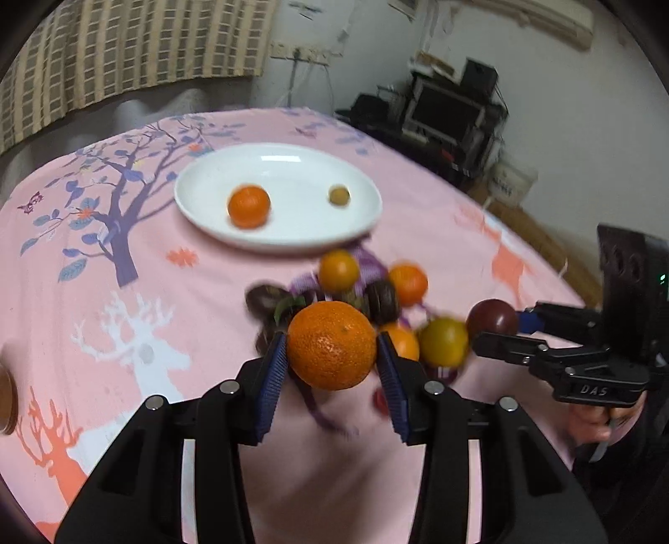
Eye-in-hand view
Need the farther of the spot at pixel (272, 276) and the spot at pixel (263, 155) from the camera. spot at pixel (263, 155)
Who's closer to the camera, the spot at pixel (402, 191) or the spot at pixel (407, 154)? spot at pixel (402, 191)
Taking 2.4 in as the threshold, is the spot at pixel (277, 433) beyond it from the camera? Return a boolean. true
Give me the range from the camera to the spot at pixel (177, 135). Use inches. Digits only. 15.7
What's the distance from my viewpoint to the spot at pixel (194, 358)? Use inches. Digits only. 6.2
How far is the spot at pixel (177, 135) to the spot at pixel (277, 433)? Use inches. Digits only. 21.3
